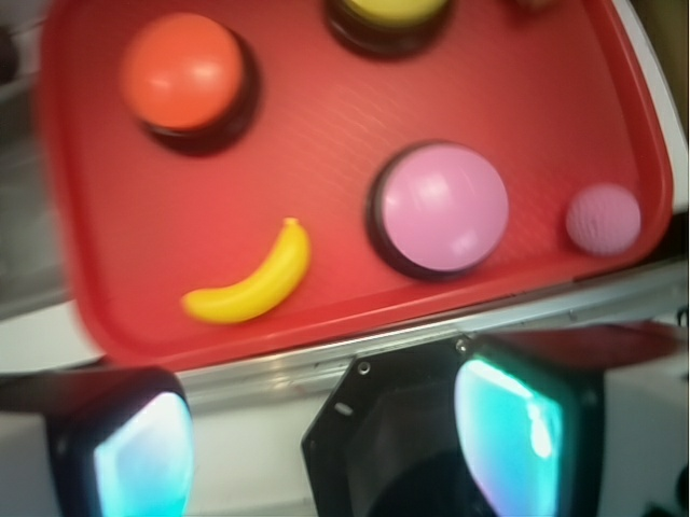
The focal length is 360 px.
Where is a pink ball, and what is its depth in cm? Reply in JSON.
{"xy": [604, 217], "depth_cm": 20.1}
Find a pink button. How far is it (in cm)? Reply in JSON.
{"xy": [442, 208], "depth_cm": 19.8}
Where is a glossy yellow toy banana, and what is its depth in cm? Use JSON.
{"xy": [251, 281], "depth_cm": 21.6}
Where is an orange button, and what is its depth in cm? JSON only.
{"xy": [182, 74], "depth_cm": 19.9}
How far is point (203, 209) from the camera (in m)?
0.235
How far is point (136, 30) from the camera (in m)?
0.238
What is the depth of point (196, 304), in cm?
21.8
